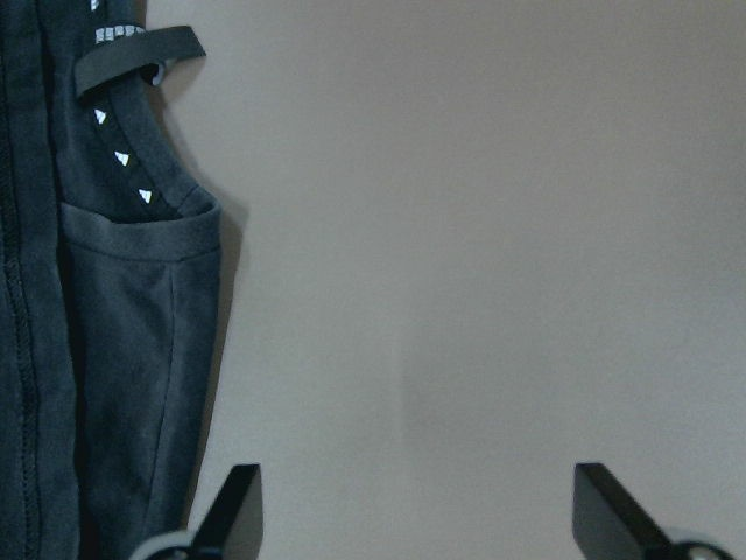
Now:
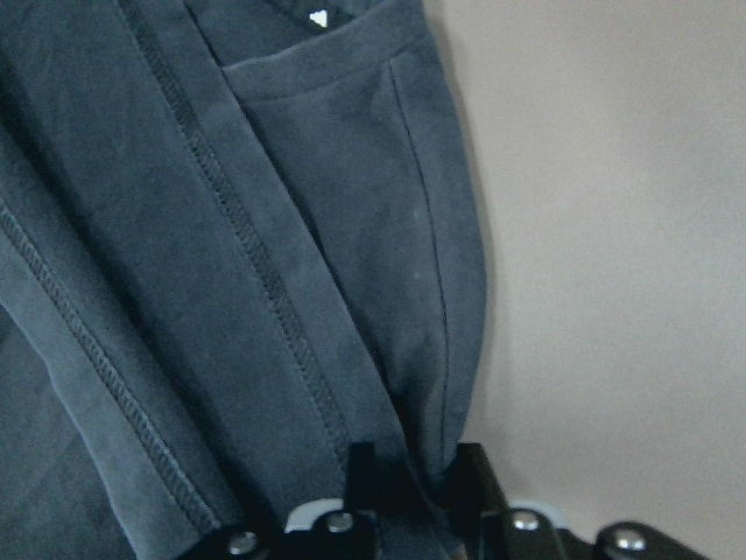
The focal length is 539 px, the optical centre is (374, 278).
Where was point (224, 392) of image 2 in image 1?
out of view
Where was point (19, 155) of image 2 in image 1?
out of view
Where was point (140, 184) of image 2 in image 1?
out of view
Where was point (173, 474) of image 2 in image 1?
out of view
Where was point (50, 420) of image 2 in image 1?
out of view
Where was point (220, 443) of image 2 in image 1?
out of view
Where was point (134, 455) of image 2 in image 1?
out of view
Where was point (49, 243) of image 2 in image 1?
out of view
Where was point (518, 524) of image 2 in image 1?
on the gripper
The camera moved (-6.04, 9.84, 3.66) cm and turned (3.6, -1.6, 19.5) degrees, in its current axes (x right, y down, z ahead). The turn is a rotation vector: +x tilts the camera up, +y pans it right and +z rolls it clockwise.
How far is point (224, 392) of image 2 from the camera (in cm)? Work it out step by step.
Match in image 1: out of view, so can't triangulate
Depth ≈ 16.5 cm
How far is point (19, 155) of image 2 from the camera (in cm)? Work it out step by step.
Match in image 1: out of view, so can't triangulate
Depth ≈ 17.7 cm
